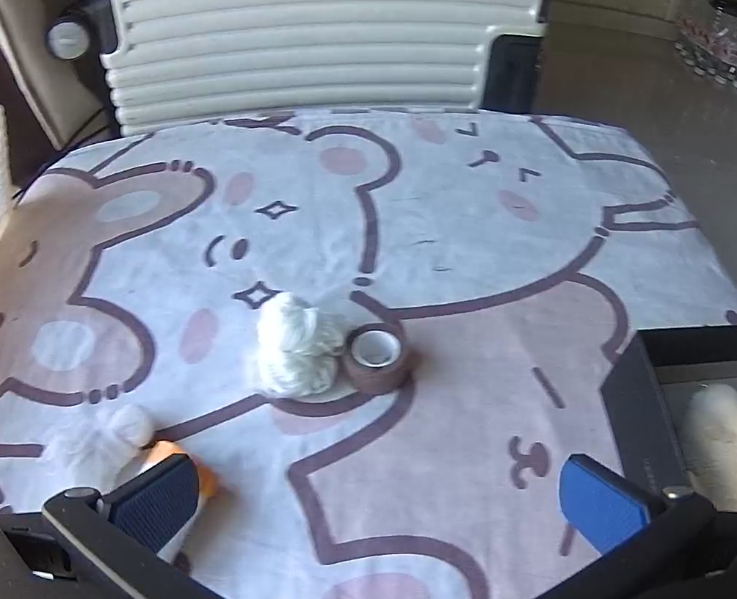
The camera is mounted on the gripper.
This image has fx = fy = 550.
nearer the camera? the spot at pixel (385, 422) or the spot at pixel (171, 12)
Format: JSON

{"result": "spot at pixel (385, 422)"}

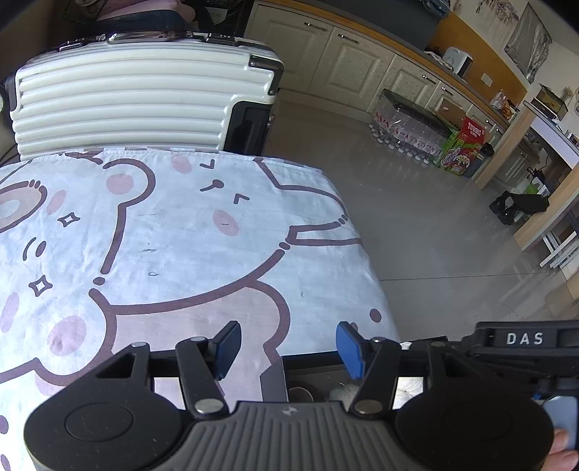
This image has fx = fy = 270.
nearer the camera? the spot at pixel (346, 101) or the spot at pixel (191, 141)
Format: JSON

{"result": "spot at pixel (191, 141)"}

